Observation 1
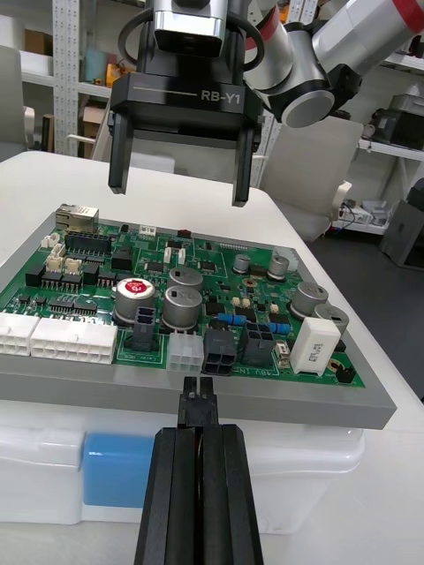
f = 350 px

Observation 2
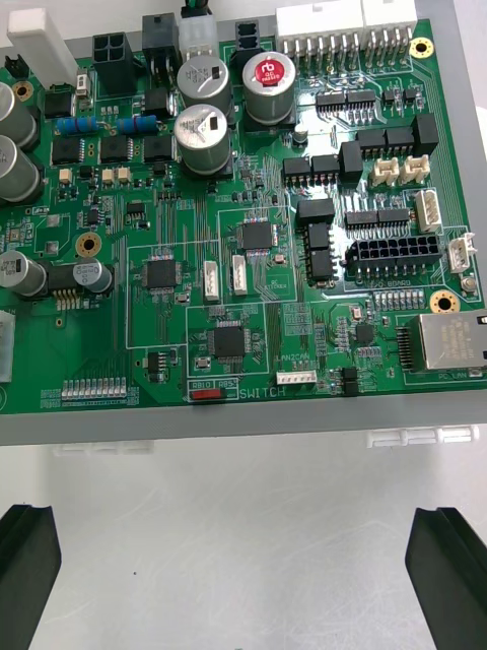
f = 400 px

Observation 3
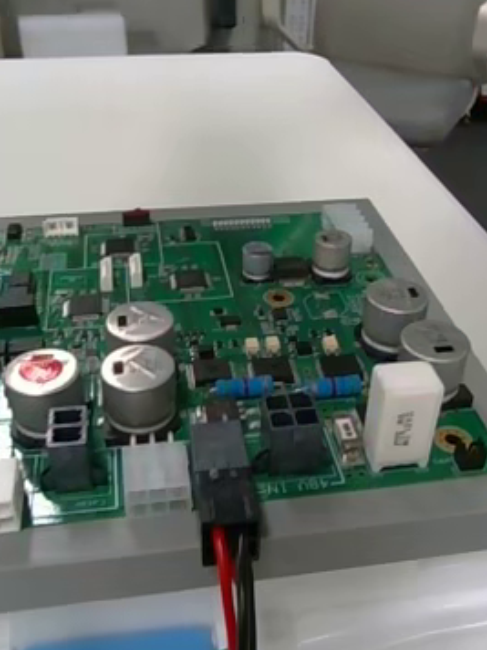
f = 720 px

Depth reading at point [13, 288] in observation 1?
169 mm
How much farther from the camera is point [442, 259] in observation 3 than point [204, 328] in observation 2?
443 mm
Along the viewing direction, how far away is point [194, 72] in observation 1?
255 mm
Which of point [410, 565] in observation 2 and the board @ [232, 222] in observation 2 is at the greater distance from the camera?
the board @ [232, 222] in observation 2
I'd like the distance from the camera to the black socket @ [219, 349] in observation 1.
141 mm
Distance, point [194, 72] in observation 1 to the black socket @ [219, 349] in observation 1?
215 mm
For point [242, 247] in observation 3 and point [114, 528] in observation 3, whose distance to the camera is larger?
point [242, 247] in observation 3
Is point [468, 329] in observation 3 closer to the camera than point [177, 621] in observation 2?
no
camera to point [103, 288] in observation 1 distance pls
185 mm
